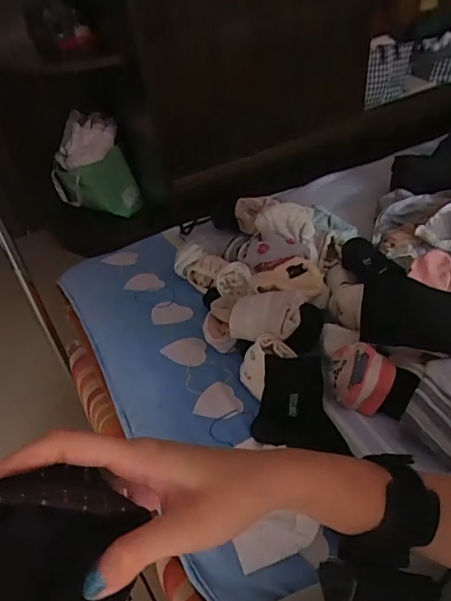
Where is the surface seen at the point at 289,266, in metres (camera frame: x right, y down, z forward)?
(0.087, -0.045, 0.635)

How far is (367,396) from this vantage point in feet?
1.789

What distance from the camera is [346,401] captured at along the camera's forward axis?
55.1cm

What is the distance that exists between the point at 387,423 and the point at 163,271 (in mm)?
460

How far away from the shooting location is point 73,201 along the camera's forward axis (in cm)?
185.5

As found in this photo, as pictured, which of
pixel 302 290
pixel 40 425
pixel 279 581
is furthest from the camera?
pixel 40 425

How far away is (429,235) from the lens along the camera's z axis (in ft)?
2.366

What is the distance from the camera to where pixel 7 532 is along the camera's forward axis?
19.7 centimetres

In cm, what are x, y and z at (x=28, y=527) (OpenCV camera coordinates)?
(-8.5, 9.9, 20.1)

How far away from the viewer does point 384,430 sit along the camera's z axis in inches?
21.57

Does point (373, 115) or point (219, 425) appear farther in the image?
point (373, 115)

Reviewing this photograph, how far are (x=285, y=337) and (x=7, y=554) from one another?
0.413 metres

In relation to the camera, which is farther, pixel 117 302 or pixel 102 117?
pixel 102 117

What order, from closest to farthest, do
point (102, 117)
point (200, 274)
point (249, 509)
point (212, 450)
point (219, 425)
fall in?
point (249, 509) < point (212, 450) < point (219, 425) < point (200, 274) < point (102, 117)

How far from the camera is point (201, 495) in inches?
8.96

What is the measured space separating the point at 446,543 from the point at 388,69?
6.880ft

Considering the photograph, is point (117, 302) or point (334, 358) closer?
point (334, 358)

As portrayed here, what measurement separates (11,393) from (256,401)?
1128mm

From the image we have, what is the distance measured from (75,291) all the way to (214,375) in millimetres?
337

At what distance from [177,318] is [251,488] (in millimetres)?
481

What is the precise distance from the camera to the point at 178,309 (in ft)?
2.368

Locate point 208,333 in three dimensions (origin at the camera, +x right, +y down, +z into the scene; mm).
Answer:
(-22, 45, 630)

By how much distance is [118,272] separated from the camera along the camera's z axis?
0.835 m
